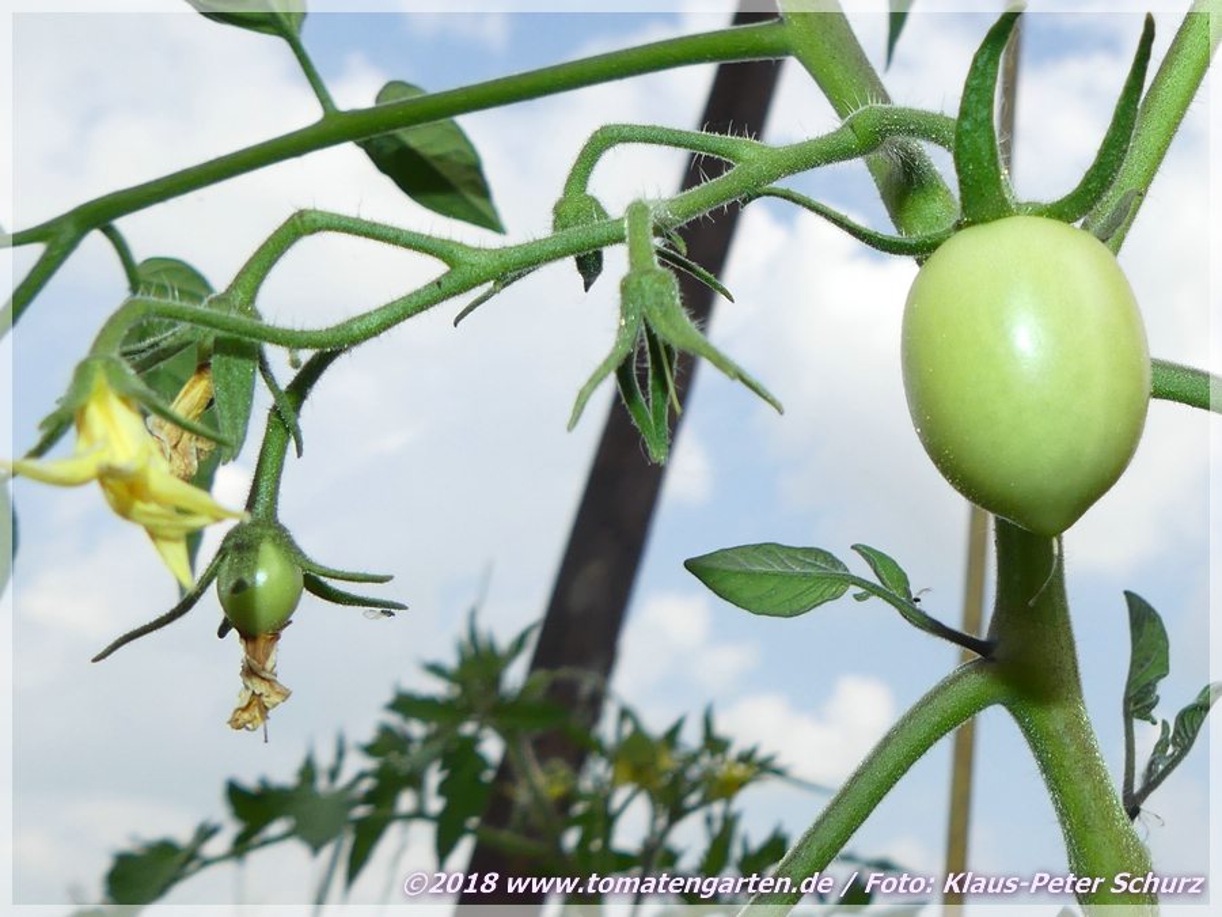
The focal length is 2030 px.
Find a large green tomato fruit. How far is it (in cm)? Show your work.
Position in the image: (1027, 368)
Edge pixels: (1005, 219), (1048, 534)
Apparent span = √((1048 - 1005)² + (534 - 219)²) = 318 px
True span ≈ 3.2 cm
Distance = focal length × true span / apparent span = 2030 × 3.2 / 318 = 20.4 cm
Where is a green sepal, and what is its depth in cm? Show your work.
Position in the image: (983, 132)
Edge pixels: (978, 222), (1002, 15)
Apparent span = √((1002 - 978)² + (222 - 15)²) = 208 px
True span ≈ 2.1 cm
Distance = focal length × true span / apparent span = 2030 × 2.1 / 208 = 20.5 cm
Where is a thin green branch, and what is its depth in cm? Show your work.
Position in the image: (508, 256)
Edge pixels: (94, 351), (942, 120)
Apparent span = √((942 - 94)² + (351 - 120)²) = 879 px
True span ≈ 9.1 cm
Distance = focal length × true span / apparent span = 2030 × 9.1 / 879 = 21.0 cm
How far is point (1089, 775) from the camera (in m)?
0.241
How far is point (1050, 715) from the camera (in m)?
0.241
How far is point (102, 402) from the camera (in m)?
0.197
